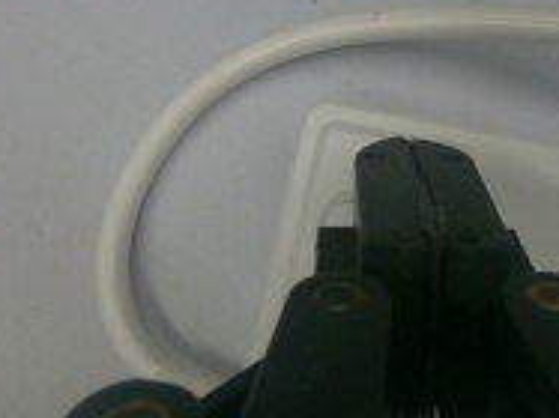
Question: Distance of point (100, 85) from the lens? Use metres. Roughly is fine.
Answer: The depth of point (100, 85) is 0.17 m.

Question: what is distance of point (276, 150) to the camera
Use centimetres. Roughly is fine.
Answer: Point (276, 150) sits 15 cm from the camera.

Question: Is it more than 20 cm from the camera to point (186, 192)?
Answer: Nope

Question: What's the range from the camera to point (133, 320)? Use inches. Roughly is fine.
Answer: The range from the camera to point (133, 320) is 6 in.

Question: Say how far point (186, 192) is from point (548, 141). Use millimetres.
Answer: Between point (186, 192) and point (548, 141), the distance is 84 mm.

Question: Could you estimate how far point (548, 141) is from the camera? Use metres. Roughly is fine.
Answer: Point (548, 141) appears at a camera distance of 0.14 m.

